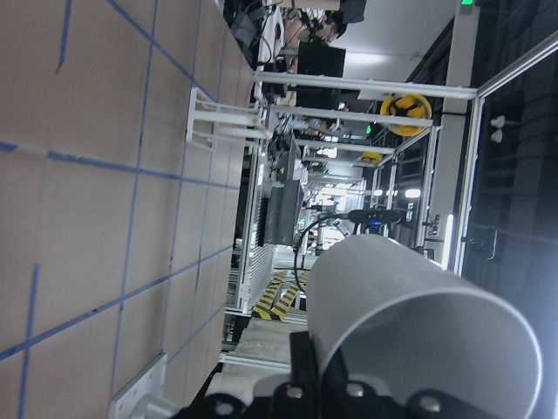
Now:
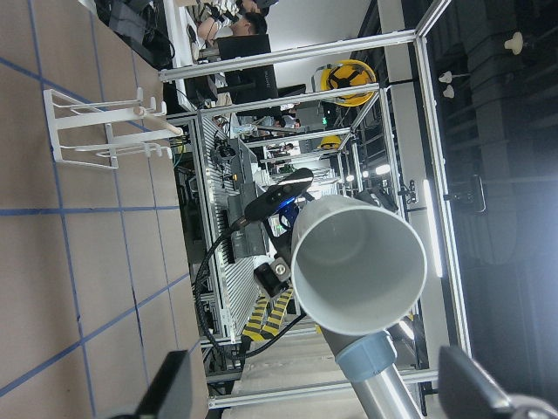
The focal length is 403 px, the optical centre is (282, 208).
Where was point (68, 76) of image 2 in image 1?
[204, 76]
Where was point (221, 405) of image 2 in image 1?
[226, 360]
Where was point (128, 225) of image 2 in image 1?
[209, 197]
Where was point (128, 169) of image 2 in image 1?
[219, 153]
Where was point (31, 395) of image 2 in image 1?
[142, 304]
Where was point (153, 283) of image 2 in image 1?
[212, 246]
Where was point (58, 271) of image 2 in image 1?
[170, 222]
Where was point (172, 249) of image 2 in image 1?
[228, 222]
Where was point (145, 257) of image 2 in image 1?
[212, 224]
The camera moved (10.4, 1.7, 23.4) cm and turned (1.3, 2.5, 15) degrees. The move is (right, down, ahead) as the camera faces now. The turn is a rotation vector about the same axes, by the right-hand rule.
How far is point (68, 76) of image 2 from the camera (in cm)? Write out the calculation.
Same point in image 1: (204, 76)
Lens distortion: small
Corrected for the turn = (204, 76) rotated by (-1.3, -2.5, -15) degrees = (156, 112)
Shift in x = 156 - 68 = 88 px
Pixels from centre = 156 - 282 = -126 px
Depth = (focal length · move right - pixels from centre · move ahead) / shift = (403 · 10.4 - (-126) · 23.4) / 88 = (4191.2 - (-2948.4)) / 88 = 7139.6 / 88 = 81.1 cm
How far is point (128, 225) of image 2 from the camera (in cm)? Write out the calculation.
Same point in image 1: (209, 197)
Lens distortion: small
Corrected for the turn = (209, 197) rotated by (-1.3, -2.5, -15) degrees = (192, 228)
Shift in x = 192 - 128 = 64 px
Pixels from centre = 192 - 282 = -90 px
Depth = (focal length · move right - pixels from centre · move ahead) / shift = (403 · 10.4 - (-90) · 23.4) / 64 = (4191.2 - (-2106)) / 64 = 6297.2 / 64 = 98.4 cm
